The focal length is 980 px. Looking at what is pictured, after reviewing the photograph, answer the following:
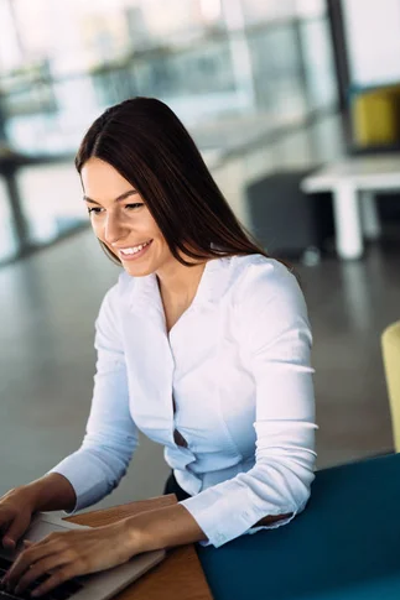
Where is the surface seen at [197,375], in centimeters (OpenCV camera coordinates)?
(0, 13, 167)

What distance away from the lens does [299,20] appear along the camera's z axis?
1115 centimetres

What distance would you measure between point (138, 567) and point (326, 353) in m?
2.98

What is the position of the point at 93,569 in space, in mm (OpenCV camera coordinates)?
(-137, 348, 1268)

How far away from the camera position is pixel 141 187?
1.55 metres

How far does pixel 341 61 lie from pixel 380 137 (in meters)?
5.15

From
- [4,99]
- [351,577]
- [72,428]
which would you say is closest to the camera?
[351,577]

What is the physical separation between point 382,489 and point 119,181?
24.6 inches

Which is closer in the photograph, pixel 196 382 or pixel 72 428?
pixel 196 382

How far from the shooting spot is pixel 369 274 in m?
5.25

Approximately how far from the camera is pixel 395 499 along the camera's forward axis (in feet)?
4.72

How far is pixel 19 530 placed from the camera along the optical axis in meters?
1.45

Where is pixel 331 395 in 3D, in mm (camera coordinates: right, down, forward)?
(502, 364, 3760)

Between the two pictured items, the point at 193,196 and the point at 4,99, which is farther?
the point at 4,99

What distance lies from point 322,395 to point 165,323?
6.93 feet

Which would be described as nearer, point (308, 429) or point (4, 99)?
point (308, 429)

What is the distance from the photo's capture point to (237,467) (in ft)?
5.83

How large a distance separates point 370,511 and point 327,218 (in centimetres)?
456

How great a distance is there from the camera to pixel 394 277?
5105mm

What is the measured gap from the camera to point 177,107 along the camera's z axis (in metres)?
10.2

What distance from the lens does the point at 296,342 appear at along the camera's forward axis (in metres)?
1.53

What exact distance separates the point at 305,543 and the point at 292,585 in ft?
0.35

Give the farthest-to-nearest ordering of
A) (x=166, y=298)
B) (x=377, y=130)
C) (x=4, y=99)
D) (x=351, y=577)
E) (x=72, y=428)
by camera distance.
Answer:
(x=4, y=99) → (x=377, y=130) → (x=72, y=428) → (x=166, y=298) → (x=351, y=577)
